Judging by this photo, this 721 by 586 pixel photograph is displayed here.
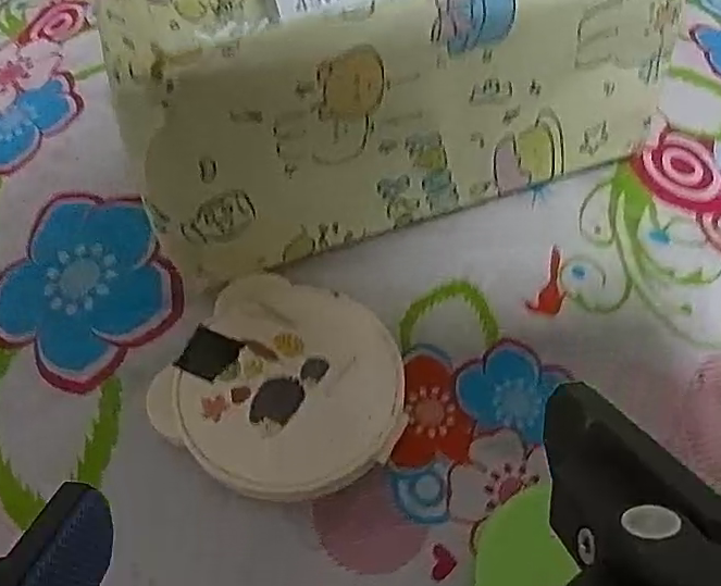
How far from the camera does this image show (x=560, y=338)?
0.739 feet

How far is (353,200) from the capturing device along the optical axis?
0.737ft

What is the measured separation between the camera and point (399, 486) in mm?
198

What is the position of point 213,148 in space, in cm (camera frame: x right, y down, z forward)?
(-4.2, -4.1, 18.4)

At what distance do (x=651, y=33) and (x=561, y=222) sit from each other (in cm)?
8.3

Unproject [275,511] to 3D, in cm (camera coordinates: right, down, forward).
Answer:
(-2.6, 6.6, 19.3)

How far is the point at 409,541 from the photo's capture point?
0.187 m

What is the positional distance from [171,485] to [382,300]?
9.6 centimetres

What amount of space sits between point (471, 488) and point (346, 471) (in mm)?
39

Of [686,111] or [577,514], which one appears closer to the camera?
[577,514]

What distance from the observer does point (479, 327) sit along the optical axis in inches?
9.00

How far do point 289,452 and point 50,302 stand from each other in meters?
0.118

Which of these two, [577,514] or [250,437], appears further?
[250,437]

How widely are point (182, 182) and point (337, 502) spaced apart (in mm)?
106

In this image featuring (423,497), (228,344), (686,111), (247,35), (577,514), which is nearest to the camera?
(577,514)

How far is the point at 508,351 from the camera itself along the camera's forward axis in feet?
0.729

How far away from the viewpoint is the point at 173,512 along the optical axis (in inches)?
7.60

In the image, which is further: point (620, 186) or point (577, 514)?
point (620, 186)

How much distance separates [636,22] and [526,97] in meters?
0.050

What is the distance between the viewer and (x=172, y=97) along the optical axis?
16.0cm

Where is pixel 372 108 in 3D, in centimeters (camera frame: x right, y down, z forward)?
(0.3, -5.4, 19.2)

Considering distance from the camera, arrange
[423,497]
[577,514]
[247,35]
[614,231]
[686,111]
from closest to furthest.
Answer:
[577,514]
[247,35]
[423,497]
[614,231]
[686,111]

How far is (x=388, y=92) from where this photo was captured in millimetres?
189
